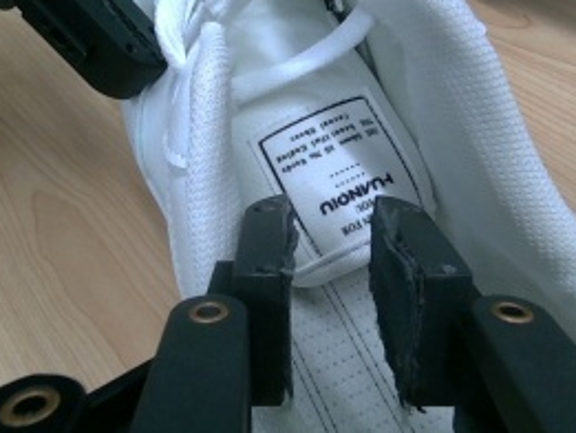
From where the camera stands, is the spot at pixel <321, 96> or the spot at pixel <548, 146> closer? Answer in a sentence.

For the spot at pixel <321, 96> versus the spot at pixel <548, 146>, closer to the camera is the spot at pixel <321, 96>.

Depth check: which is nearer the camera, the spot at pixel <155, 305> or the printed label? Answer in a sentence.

Of the spot at pixel <155, 305> and the printed label, the camera is closer to the printed label.

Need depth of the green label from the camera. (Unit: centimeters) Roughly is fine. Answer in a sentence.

I can't answer that: there isn't a green label in the photo.

